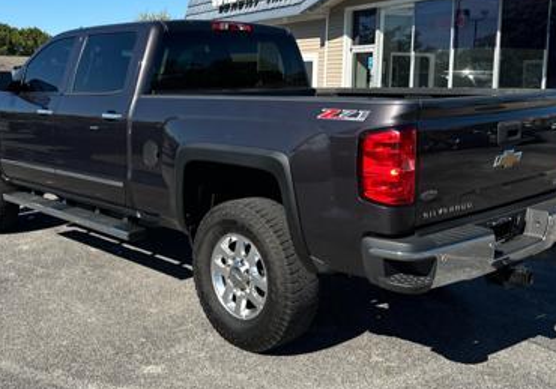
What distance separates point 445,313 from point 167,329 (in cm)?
187

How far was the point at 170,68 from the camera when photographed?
15.7ft

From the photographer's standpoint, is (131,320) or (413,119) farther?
(131,320)

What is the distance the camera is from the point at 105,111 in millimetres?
4824

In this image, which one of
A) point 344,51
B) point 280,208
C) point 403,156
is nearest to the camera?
point 403,156

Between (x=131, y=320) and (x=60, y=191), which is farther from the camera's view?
(x=60, y=191)

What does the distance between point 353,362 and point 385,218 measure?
1.04 meters

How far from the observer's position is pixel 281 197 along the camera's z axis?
3.76 metres

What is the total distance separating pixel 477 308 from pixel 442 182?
1666 millimetres

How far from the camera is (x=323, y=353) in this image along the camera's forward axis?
4003 millimetres

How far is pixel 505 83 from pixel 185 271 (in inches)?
325

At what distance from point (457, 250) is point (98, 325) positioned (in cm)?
230

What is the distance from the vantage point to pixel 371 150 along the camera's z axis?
3248 mm

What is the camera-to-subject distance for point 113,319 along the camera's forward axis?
4.42 m

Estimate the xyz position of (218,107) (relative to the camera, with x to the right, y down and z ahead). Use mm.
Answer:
(-356, -522, 4005)

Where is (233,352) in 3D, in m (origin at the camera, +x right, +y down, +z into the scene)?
(-0.26, 0.91, 3.98)

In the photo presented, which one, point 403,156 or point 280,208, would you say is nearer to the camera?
point 403,156

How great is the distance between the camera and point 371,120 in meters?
3.23

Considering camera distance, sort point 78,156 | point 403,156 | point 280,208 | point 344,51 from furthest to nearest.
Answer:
1. point 344,51
2. point 78,156
3. point 280,208
4. point 403,156

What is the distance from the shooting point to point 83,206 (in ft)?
18.2

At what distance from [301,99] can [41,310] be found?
2.34 m

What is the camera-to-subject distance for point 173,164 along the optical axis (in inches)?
168

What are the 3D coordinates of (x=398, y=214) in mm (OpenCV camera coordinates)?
(573, 90, 3278)
